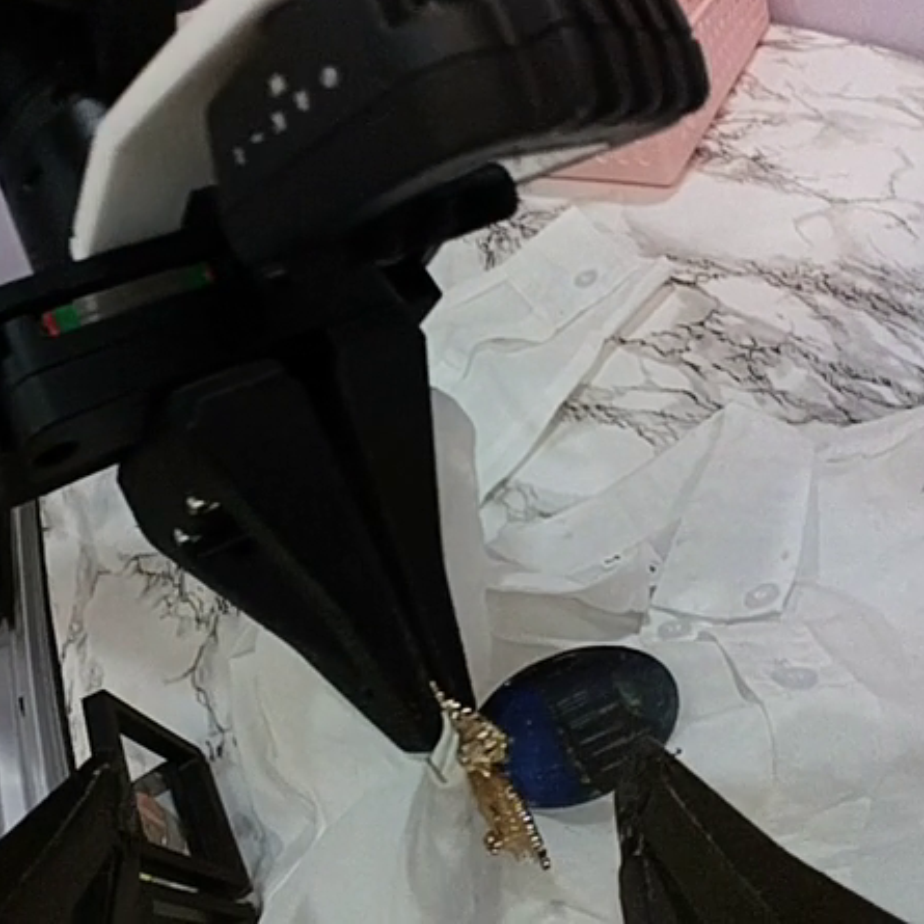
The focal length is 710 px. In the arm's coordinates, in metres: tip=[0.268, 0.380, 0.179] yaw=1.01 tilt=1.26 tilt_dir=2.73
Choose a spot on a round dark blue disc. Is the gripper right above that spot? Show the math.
Round dark blue disc: pixel (578, 711)
Going straight down, the gripper lands at: (574, 882)
Error right in the picture: about 0.025 m
Error up in the picture: about 0.019 m
Picture right, in the arm's axes = (cos(yaw), sin(yaw)) = (cos(1.01), sin(1.01)) = (0.532, 0.847)
Picture up, in the arm's axes = (-sin(yaw), cos(yaw)) = (-0.847, 0.532)
Move = error right * picture right + error up * picture up = 0.025 * (0.532, 0.847) + 0.019 * (-0.847, 0.532) = (-0.003, 0.031) m
Goal = tip + move = (0.268, 0.380) + (-0.003, 0.031) = (0.265, 0.411) m
Length of the move = sqrt((-0.003)^2 + 0.031^2) = 0.031 m
Lined up (within 0.02 m)? 0.031 >= 0.02, so no
